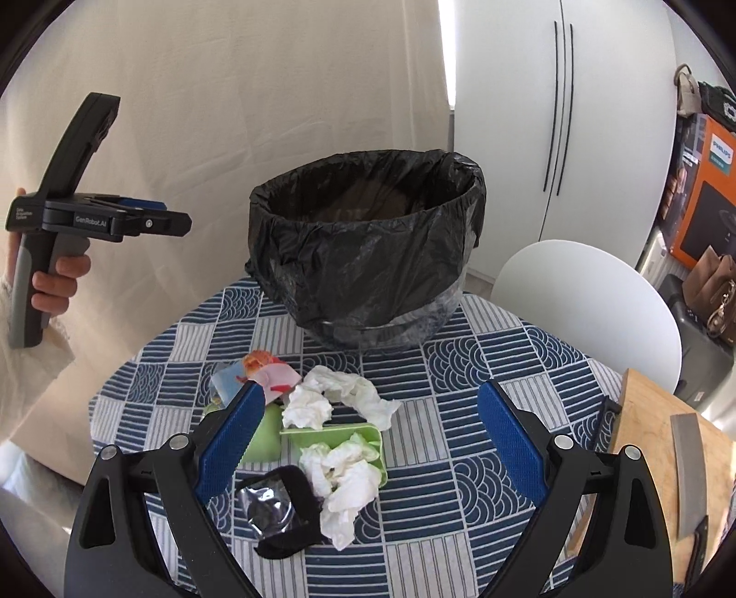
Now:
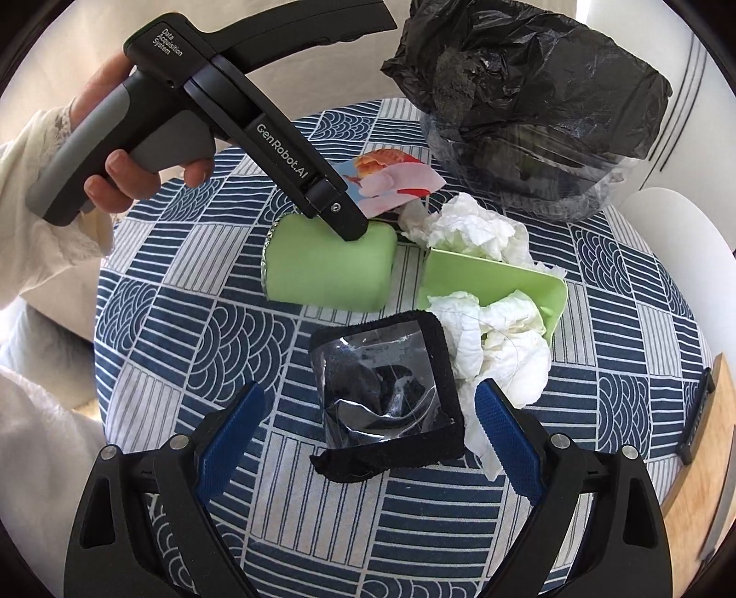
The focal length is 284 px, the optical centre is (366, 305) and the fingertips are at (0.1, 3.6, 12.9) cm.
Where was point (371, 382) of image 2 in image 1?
[263, 508]
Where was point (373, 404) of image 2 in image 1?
[266, 517]
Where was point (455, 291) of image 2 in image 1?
[312, 444]
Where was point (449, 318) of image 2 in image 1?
[307, 463]
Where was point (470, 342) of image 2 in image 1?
[318, 477]
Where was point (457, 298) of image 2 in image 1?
[313, 449]
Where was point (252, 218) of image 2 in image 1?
[191, 402]
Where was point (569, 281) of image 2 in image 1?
[416, 399]
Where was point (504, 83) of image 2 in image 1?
[308, 291]
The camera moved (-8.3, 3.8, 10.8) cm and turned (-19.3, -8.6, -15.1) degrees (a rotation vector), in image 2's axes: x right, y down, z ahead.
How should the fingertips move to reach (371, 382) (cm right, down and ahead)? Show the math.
Match in image 1: (263, 508)
Lens distortion: too large to triangulate
Estimated depth ≈ 11.3 cm
Right of the camera = (x - centre x) × depth / focal length = (371 - 366) × 11.3 / 284 = 0.2 cm
Down from the camera = (y - centre y) × depth / focal length = (382 - 305) × 11.3 / 284 = 3.1 cm
From the fingertips = (right, down, depth) - fingertips = (0.2, 3.1, 11.3) - (0.1, 3.6, 12.9) = (0.1, -0.5, -1.6) cm
Is that point where the fingertips would close? yes
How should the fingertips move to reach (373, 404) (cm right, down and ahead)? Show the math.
Match in image 1: (266, 517)
Lens distortion: too large to triangulate
Estimated depth ≈ 10.9 cm
Right of the camera ≈ 0.3 cm
Down from the camera ≈ 4.0 cm
From the fingertips = (right, down, depth) - fingertips = (0.3, 4.0, 10.9) - (0.1, 3.6, 12.9) = (0.2, 0.4, -2.0) cm
Is that point where the fingertips would close? yes
